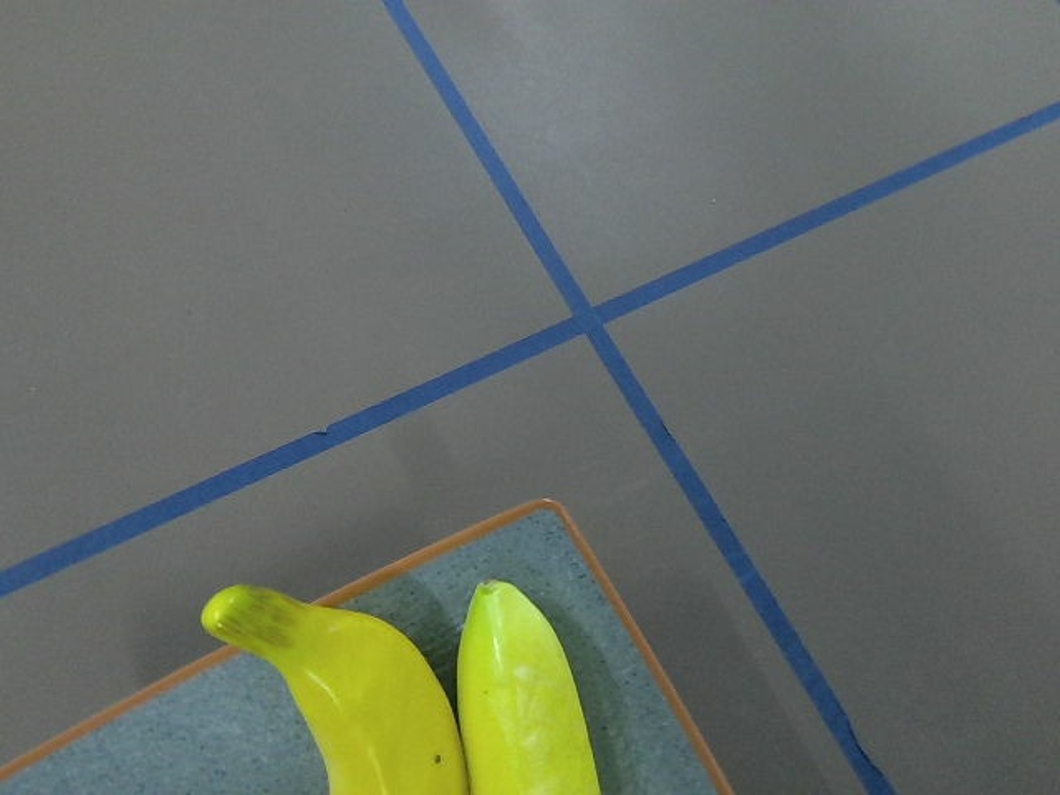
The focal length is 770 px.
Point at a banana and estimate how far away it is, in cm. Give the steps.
Pixel: (370, 696)
Opposite edges: (306, 720), (410, 641)
Apparent span = √((410 - 306)² + (720 - 641)²) = 131 px
Real span ≈ 3.7 cm
Distance = focal length × real span / apparent span = 770 × 3.7 / 131 = 21.7 cm
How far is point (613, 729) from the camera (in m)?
0.26
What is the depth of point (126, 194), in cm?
37.0
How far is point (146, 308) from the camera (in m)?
0.35
